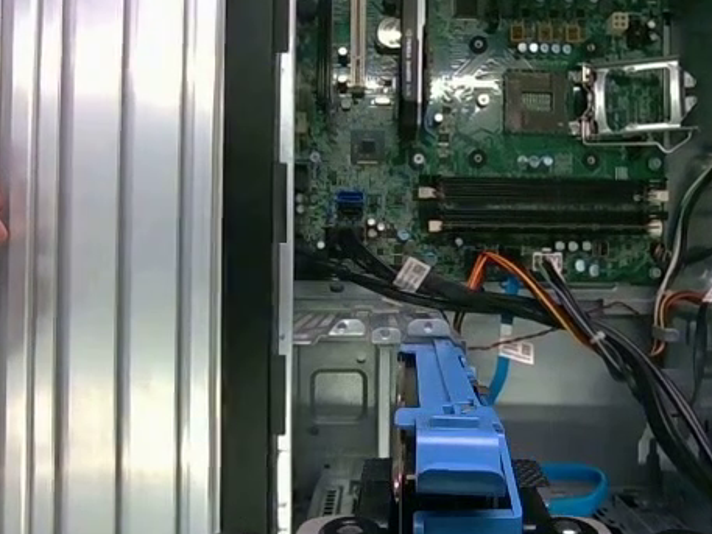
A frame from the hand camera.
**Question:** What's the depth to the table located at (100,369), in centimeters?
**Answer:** 42.5 cm.

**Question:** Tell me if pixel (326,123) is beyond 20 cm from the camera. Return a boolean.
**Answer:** True

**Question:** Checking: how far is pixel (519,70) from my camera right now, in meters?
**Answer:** 0.392 m.

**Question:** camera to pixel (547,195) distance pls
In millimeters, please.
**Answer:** 388 mm.

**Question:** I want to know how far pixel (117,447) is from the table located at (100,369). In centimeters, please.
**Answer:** 5.3 cm.

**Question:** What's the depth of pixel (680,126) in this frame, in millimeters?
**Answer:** 368 mm.

